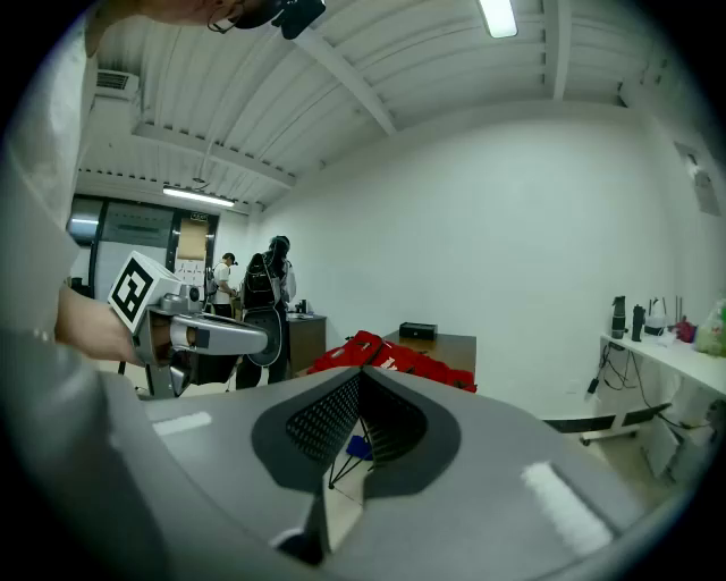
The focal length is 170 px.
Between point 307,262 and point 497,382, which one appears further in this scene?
point 307,262

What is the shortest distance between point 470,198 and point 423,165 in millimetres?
526

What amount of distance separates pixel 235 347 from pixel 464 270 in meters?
1.27

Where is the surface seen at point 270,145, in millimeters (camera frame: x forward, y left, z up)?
(1713, 1231, 1865)

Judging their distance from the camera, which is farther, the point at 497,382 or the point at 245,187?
the point at 245,187

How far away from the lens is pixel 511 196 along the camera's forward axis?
0.89 m

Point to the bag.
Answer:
(393, 358)

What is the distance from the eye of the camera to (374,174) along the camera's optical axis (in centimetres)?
156.8

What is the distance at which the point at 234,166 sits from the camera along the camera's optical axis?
1.75m

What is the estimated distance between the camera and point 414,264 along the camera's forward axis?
131.5 centimetres

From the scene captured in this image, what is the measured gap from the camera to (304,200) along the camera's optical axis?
2287 mm

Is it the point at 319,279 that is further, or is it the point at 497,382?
the point at 319,279

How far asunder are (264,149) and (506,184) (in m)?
2.74

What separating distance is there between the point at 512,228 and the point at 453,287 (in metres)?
0.58

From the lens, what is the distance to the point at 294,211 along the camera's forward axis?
2436mm

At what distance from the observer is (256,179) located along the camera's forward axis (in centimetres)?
244.1

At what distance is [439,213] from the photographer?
1.20 metres

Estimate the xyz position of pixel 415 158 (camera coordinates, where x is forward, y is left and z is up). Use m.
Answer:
(1.305, -0.469, 1.167)
